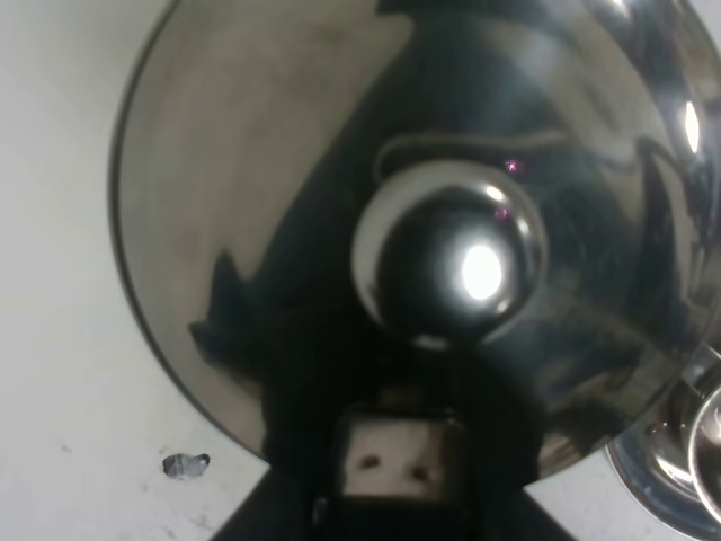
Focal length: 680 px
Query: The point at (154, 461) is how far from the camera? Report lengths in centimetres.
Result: The depth is 28 centimetres.
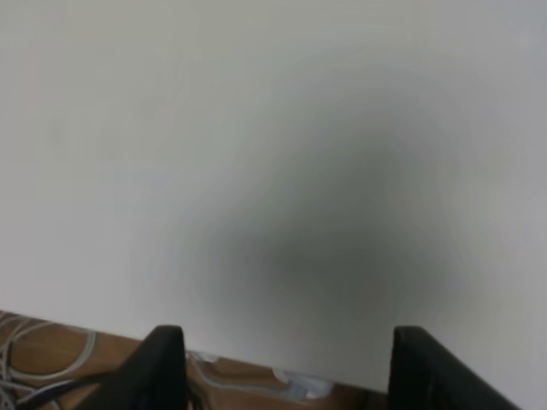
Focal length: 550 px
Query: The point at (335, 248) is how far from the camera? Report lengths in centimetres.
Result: The depth is 32 centimetres.
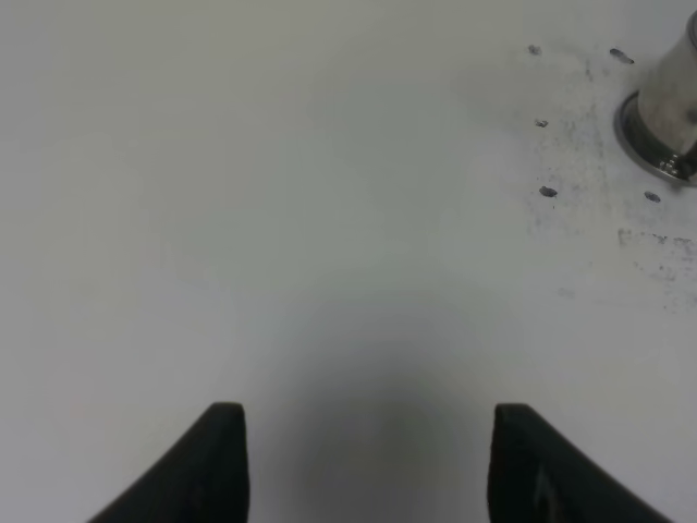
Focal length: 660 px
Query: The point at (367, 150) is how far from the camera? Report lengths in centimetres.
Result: The depth is 44 centimetres.
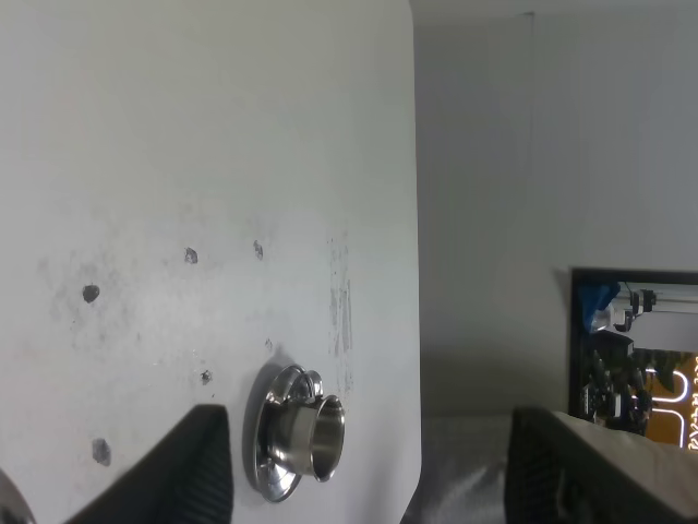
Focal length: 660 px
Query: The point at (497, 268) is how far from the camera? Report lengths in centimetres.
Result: The depth is 128 centimetres.
